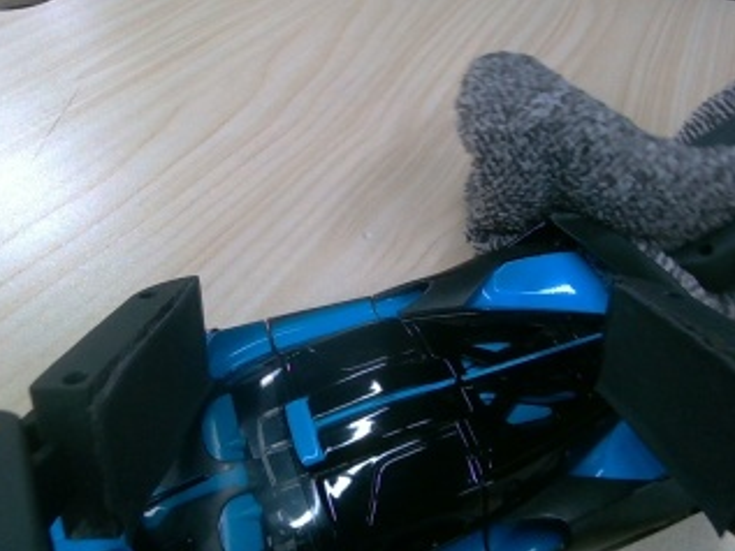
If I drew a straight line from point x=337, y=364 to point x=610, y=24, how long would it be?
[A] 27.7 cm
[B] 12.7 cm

[A]

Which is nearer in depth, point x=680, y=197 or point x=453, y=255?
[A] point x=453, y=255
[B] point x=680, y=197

[B]

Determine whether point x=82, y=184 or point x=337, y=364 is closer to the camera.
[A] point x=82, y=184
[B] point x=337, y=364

[B]

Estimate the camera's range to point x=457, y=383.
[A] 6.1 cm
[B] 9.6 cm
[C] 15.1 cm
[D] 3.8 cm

[B]

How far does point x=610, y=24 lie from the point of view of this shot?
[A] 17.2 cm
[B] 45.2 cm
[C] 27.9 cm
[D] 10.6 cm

[C]

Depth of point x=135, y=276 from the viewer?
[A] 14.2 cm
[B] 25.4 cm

[A]

